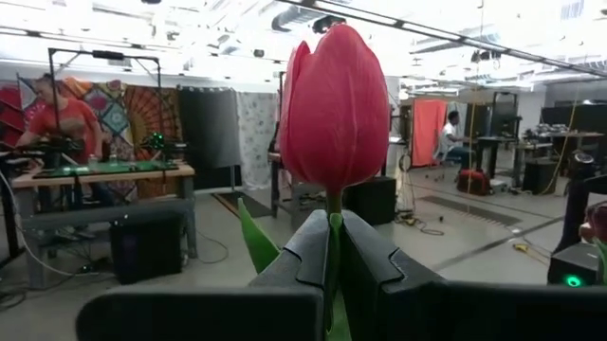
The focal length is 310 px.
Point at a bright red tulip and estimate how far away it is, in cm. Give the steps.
Position in the image: (334, 107)
Edge pixels: (329, 193), (343, 22)
Size in pixels = √((343 − 329)² + (193 − 22)²) = 172 px
Physical size ≈ 5.1 cm
Distance from the camera = focal length × physical size ÷ size in pixels = 310 × 5.1 ÷ 172 = 9.2 cm
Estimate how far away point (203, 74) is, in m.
5.03
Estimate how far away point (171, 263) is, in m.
2.59
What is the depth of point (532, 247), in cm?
314.2
